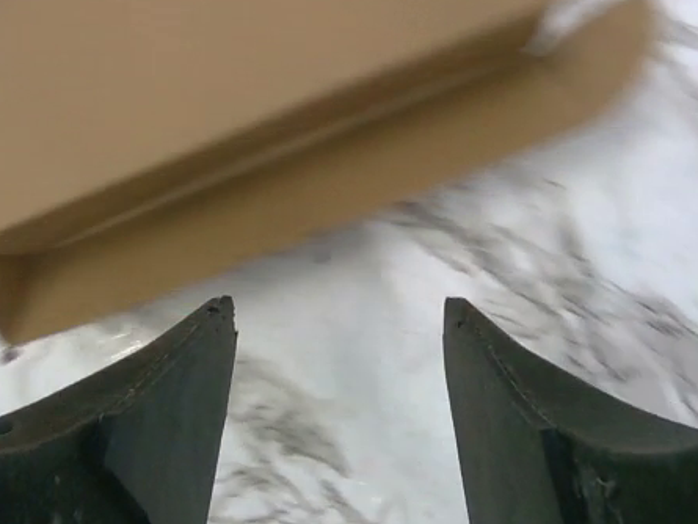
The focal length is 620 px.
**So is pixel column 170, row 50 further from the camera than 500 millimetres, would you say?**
no

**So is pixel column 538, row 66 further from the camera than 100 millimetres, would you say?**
yes

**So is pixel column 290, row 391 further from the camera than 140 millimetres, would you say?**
yes

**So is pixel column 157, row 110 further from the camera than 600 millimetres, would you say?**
no

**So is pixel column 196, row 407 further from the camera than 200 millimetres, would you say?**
no

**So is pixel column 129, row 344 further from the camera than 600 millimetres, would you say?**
no

